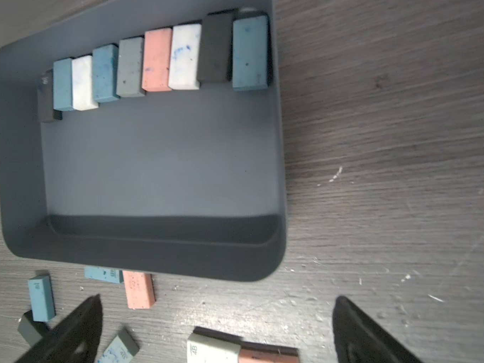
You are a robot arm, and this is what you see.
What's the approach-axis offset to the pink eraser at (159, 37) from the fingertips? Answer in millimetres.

approx. 158 mm

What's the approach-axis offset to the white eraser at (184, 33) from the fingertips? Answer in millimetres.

approx. 150 mm

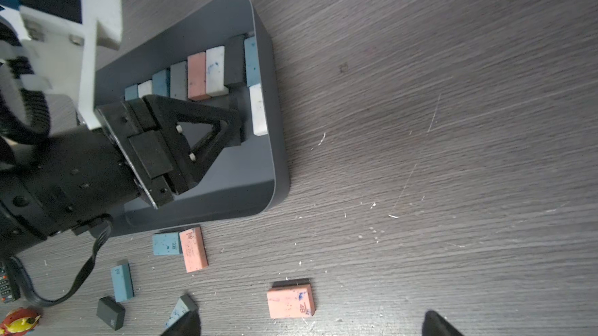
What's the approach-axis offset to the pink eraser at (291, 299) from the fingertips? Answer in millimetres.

approx. 88 mm

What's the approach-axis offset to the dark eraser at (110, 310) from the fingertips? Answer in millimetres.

approx. 154 mm

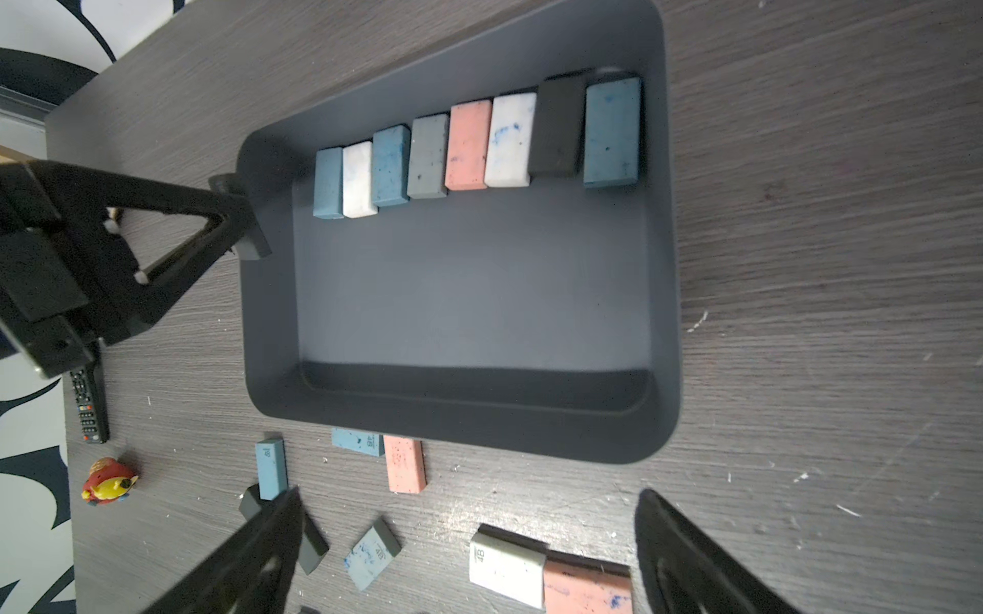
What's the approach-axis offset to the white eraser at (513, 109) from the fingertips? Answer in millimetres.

approx. 151 mm

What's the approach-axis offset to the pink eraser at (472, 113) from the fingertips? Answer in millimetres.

approx. 163 mm

